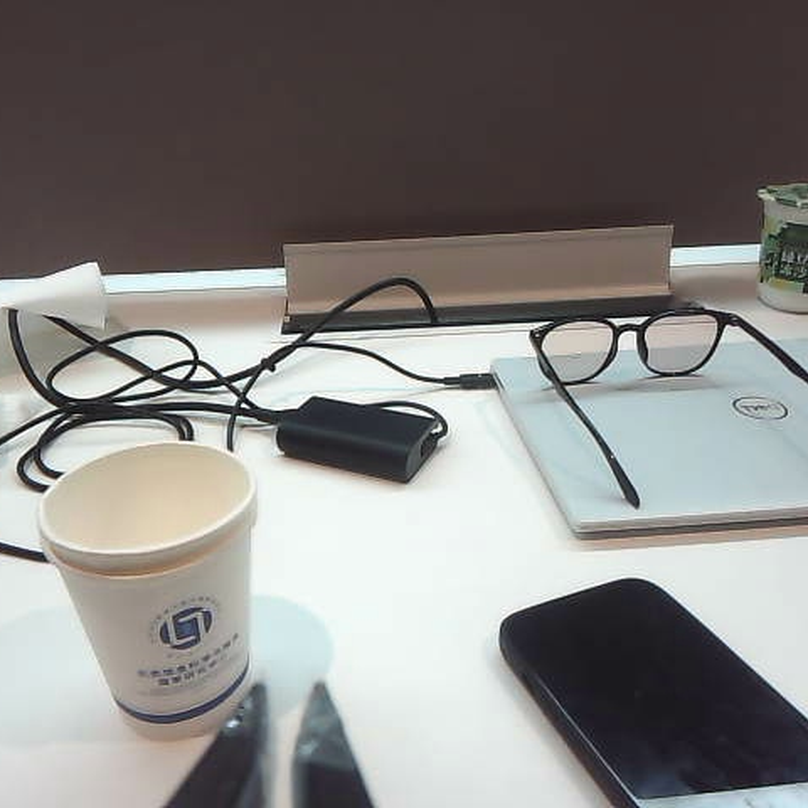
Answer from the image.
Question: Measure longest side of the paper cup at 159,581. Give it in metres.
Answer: 0.109 m

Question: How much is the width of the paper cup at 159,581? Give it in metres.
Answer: 0.062 m

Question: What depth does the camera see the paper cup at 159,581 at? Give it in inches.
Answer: 9.7 in

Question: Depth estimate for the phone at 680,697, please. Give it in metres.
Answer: 0.287 m

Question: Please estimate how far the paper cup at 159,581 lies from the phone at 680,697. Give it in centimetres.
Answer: 19.6 cm

